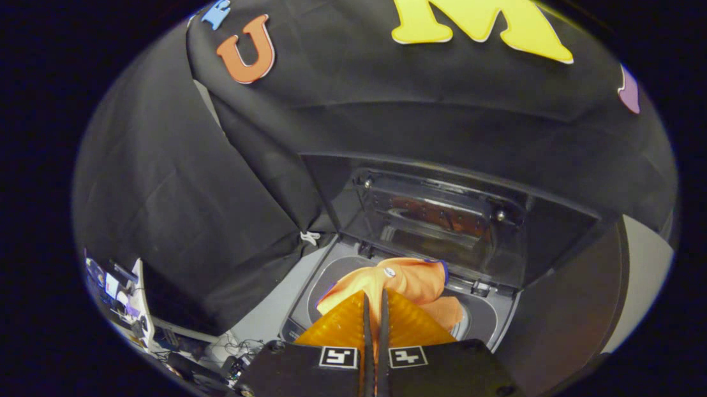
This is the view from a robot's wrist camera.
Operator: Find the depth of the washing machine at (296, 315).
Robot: Close to 33.0 centimeters.
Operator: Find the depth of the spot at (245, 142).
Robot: Close to 81.2 centimeters.
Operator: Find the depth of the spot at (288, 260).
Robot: Close to 129.5 centimeters.
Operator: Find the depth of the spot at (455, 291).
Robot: Close to 27.4 centimeters.
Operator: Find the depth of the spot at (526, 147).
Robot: Close to 35.8 centimeters.
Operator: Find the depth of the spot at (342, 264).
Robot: Close to 39.3 centimeters.
